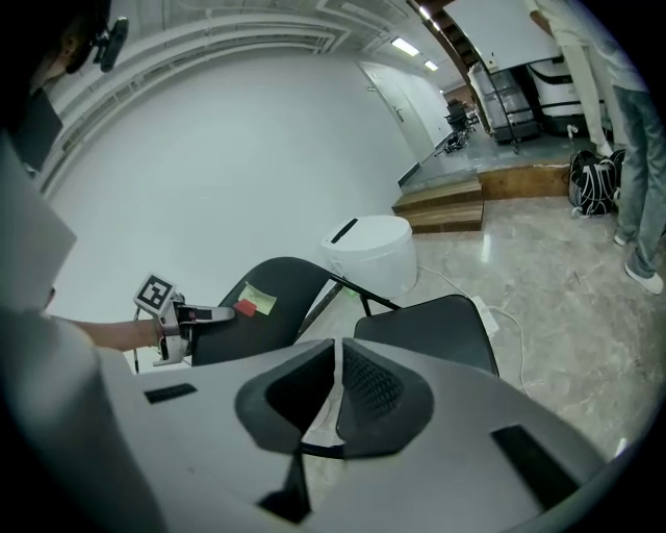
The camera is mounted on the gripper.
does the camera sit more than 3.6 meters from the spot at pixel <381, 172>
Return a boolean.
False
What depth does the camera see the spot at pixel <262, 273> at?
0.38 meters
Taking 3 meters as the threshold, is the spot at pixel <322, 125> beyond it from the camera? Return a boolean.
False
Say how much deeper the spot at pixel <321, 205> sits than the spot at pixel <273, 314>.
1.03 meters
